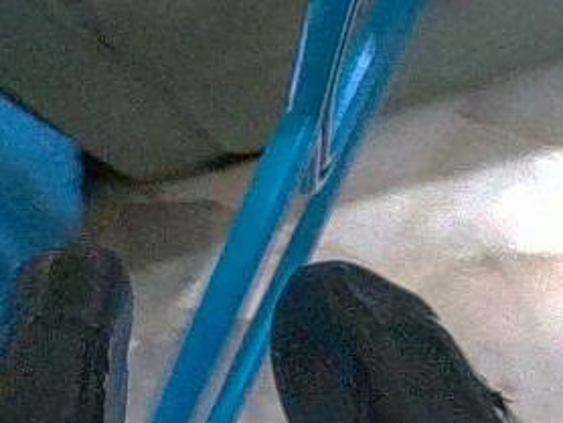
1. Find the distance between the point at (13, 33) and the camera. (in cm) A rough figure will do. Digits only.
90
2. Find the distance between the point at (13, 33) and the point at (485, 395). (in cm) A rough figure will do. Digits only.
91
3. Estimate the distance between the camera and the point at (43, 328). (in cm) A rough figure will do. Digits only.
7
4. Is the gap between the camera and the point at (424, 391) smaller than 20 cm?
Yep.
5. Distance of the point at (43, 322) from the lens (cm)? A rough figure will do. Digits only.
7
6. From the camera's point of view, is the point at (485, 395) more than 4.2 cm away?
Yep.
7. How far does the point at (438, 347) lie from the point of view of this shot (cm)? A rough figure will do. Digits only.
8
